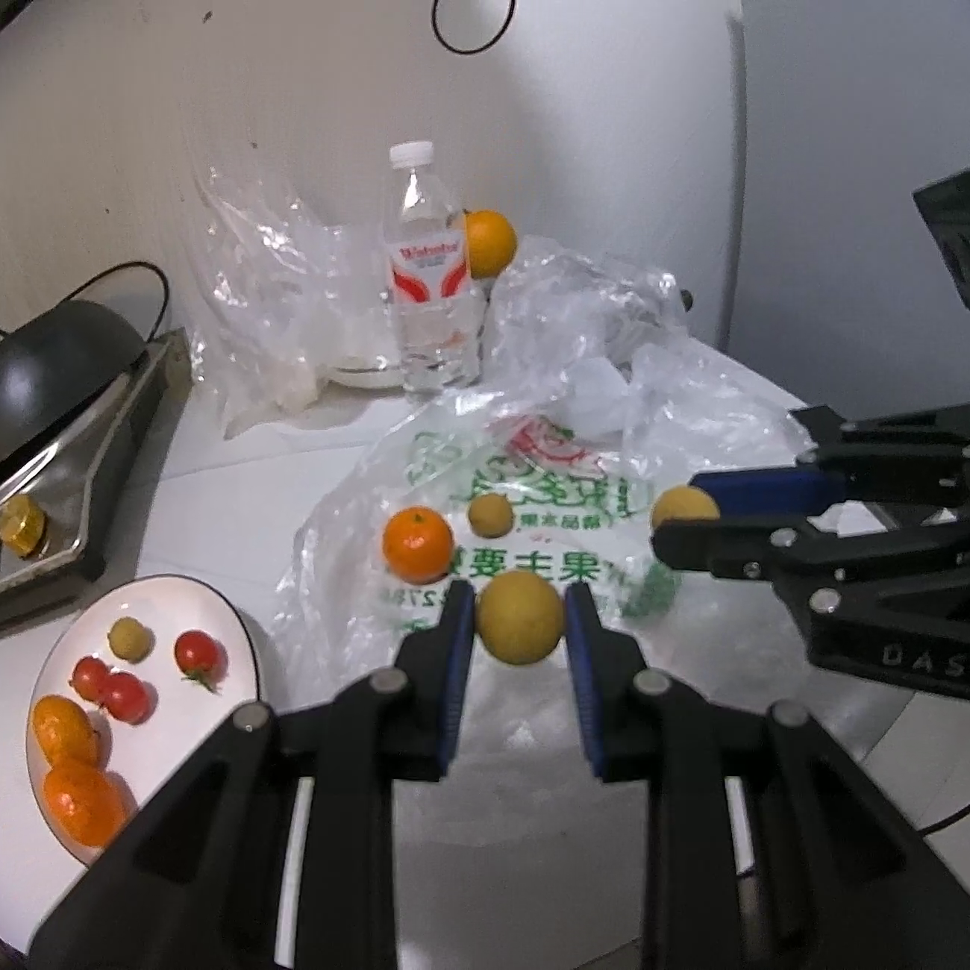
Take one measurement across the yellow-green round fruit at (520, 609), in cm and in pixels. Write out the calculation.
True span ≈ 2.5 cm
Edge pixels: (520, 571), (520, 665)
Apparent span = 665 − 571 = 94 px
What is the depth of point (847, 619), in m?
0.073
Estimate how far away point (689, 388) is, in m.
0.310
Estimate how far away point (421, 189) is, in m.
0.268
